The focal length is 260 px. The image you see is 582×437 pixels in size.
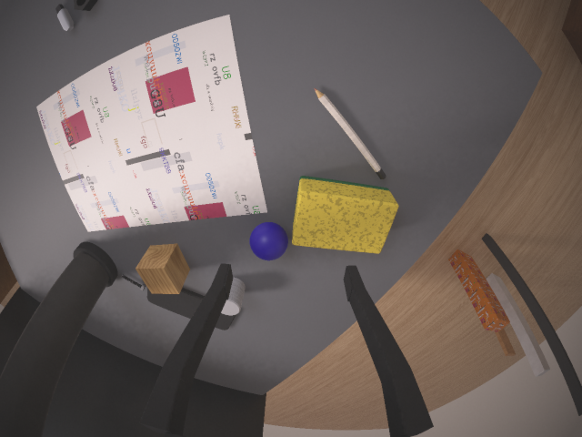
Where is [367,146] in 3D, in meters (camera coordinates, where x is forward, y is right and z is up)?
(0.242, 0.076, 0.072)

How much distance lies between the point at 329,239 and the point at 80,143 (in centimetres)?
32.8

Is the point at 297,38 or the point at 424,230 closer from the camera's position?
the point at 297,38

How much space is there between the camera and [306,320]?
0.402 meters

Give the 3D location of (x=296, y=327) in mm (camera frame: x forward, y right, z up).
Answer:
(416, 10, -186)

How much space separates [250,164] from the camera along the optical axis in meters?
0.257

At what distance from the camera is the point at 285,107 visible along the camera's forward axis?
0.738 feet

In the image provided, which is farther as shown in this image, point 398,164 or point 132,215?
point 132,215

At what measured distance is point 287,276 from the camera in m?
0.345

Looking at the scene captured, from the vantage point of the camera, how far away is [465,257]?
1.124m

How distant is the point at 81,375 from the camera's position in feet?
1.428

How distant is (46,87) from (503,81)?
54.6 cm

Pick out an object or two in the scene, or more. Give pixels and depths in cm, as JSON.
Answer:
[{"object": "block", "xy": [164, 269], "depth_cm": 28.2}, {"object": "cylinder", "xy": [235, 298], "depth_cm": 32.2}, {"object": "phone", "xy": [186, 305], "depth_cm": 38.4}, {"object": "bolt", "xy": [134, 282], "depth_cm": 36.6}, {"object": "sponge", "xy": [342, 215], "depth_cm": 24.4}, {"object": "ball", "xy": [268, 241], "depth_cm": 26.3}]

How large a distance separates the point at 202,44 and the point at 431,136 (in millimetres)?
242

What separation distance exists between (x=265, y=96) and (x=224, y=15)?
89 mm

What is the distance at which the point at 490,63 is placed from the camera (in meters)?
0.177

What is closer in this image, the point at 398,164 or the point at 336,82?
the point at 336,82

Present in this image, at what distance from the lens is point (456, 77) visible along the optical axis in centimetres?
19.3
